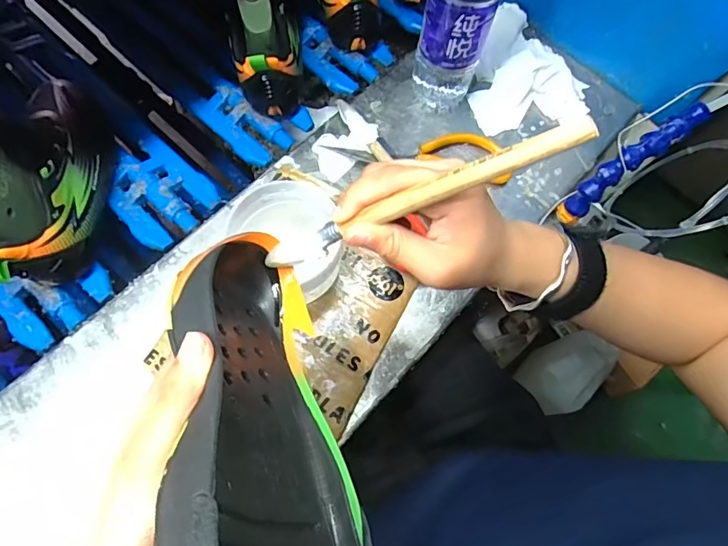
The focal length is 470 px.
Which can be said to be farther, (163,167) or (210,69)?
(210,69)

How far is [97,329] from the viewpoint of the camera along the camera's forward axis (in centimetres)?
41.5

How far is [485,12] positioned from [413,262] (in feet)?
0.97

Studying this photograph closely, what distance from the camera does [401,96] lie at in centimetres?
52.7

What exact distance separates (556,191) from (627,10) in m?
0.20

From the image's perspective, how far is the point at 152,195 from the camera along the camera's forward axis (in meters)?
0.49

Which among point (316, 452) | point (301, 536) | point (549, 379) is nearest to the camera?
point (301, 536)

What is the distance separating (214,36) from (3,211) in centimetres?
34.1

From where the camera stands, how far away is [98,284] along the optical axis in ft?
1.53

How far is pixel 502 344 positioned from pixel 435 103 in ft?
2.56

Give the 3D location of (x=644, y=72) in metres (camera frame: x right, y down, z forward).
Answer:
(0.316, -0.226, 0.525)

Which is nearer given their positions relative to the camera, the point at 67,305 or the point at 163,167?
the point at 67,305

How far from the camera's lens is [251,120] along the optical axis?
537mm

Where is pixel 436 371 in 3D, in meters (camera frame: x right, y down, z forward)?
(0.086, 0.116, 0.550)

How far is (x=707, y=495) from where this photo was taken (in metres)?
0.21

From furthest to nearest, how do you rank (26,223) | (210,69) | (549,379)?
1. (549,379)
2. (210,69)
3. (26,223)

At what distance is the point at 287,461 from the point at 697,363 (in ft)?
0.92

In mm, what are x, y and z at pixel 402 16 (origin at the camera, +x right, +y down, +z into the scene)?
(51, -339, 614)

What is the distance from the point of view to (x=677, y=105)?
43.4cm

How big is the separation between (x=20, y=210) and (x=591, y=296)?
0.44 metres

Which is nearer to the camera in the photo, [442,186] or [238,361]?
[442,186]

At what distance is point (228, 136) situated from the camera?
1.745 feet

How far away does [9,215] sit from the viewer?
0.37 metres
